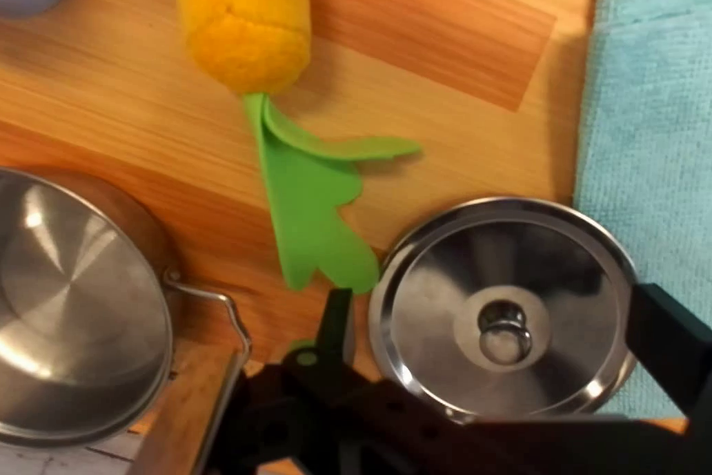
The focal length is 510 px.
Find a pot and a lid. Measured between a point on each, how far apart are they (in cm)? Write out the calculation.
Pot: at (74, 288), depth ≈ 18.6 cm
Lid: at (498, 313), depth ≈ 18.8 cm
Difference across the image ≈ 15.6 cm
Depth difference = 18.8 − 18.6 = 0.2 cm
Total distance = √(difference across the image² + depth difference²) = √(15.6² + 0.2²) = 15.6 cm
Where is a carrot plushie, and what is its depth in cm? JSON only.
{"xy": [250, 36], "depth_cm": 12.5}
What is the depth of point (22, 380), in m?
0.186
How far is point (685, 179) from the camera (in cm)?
16.8
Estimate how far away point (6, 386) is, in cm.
18.2
